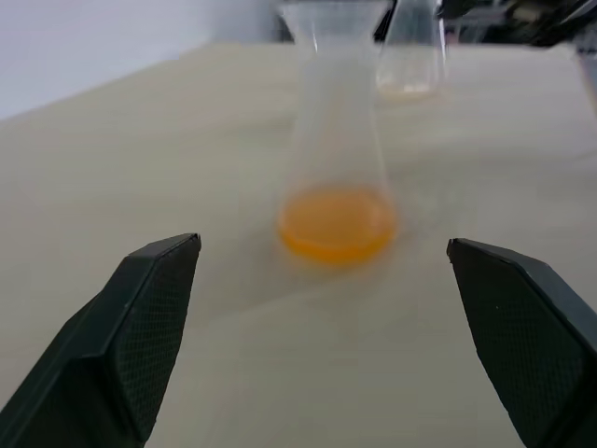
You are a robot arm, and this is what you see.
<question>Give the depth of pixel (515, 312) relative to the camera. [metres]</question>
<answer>0.072 m.</answer>
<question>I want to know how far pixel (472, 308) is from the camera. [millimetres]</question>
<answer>88 mm.</answer>
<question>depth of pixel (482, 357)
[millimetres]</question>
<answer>83 mm.</answer>
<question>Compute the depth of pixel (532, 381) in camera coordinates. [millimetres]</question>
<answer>67 mm.</answer>
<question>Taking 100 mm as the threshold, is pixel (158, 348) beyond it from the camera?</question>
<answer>No.</answer>
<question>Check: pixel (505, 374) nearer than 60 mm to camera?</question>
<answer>No.</answer>
